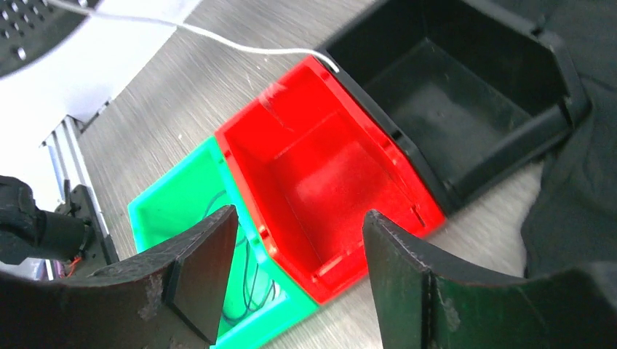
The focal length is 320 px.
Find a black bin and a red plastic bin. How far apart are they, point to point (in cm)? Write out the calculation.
Black bin: at (459, 75), depth ≈ 29.8 cm
Red plastic bin: at (320, 167), depth ≈ 33.0 cm
Offset across the image ≈ 15.7 cm
Depth offset = 33.0 - 29.8 = 3.2 cm
Total distance = √(offset across the image² + depth offset²) = √(15.7² + 3.2²) = 16.0 cm
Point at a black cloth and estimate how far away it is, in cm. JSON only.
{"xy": [568, 230], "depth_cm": 21.5}
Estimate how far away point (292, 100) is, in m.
0.30
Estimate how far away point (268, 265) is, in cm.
23.6
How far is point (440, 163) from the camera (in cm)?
27.8
